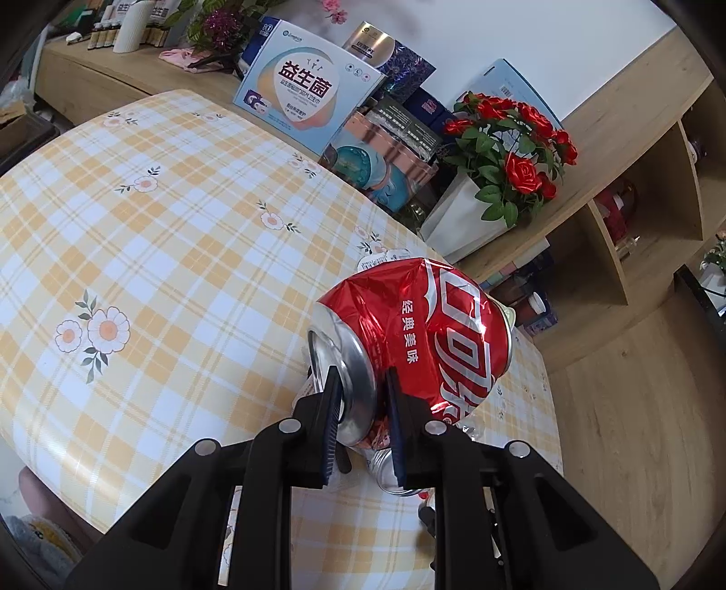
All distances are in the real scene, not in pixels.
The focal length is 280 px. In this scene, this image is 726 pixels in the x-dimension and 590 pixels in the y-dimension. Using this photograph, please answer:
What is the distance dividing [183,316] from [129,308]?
51mm

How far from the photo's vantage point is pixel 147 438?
0.437 feet

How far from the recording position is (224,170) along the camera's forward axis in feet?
1.03

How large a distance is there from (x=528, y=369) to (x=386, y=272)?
0.66 m

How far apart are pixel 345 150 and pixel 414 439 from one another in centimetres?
52.3

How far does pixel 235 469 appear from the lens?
2.60 inches

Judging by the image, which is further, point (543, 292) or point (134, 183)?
point (543, 292)

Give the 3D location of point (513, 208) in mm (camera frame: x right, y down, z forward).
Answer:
(278, -169, 434)

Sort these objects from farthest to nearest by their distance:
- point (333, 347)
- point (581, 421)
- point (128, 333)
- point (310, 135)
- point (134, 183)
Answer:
1. point (581, 421)
2. point (310, 135)
3. point (134, 183)
4. point (128, 333)
5. point (333, 347)

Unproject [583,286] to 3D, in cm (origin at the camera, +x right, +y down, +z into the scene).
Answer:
(75.3, -5.1, 72.5)

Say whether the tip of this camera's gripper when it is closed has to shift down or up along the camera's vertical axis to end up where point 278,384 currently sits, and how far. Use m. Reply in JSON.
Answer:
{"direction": "down", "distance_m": 0.036}

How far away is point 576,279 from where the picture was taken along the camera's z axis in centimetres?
76.6

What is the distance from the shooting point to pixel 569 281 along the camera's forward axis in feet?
2.60

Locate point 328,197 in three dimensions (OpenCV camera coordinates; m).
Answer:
(-0.052, -0.168, 0.430)

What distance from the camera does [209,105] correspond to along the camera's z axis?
1.222 ft

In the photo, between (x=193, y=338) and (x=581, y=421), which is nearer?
(x=193, y=338)

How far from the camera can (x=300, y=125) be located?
51.4 centimetres

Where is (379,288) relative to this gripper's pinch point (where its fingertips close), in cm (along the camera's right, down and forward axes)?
(0.9, -4.1, 0.2)

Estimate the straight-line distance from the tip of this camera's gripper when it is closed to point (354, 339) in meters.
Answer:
0.02

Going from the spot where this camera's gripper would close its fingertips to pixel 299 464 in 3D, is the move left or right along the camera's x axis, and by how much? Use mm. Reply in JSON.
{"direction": "left", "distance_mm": 17}

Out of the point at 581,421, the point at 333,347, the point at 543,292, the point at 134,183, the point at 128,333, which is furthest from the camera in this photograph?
the point at 543,292

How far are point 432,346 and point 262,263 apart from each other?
0.705ft

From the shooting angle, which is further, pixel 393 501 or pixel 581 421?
pixel 581 421

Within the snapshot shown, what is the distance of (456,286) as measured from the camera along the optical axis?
136 mm

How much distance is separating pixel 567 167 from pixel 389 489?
28.86 inches

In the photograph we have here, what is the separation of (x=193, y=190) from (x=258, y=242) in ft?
0.35

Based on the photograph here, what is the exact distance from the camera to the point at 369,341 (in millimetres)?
121
